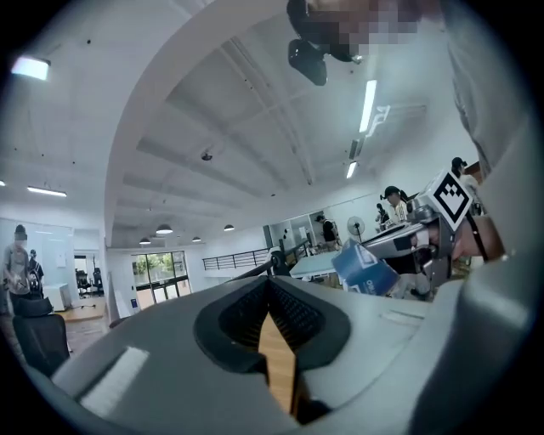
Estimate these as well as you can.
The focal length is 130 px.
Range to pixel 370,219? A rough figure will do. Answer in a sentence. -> I'd say 4.7 m.
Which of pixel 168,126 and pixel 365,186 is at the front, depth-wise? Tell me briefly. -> Pixel 168,126.
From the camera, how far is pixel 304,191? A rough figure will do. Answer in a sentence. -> It's roughly 6.1 m from the lens.
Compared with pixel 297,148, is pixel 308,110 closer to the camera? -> yes
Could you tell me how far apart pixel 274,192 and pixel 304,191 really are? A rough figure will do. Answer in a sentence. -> My estimate is 1.5 m.
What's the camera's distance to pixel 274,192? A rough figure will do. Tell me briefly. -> About 6.4 m.
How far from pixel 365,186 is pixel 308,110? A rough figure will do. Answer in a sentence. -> My estimate is 4.6 m.
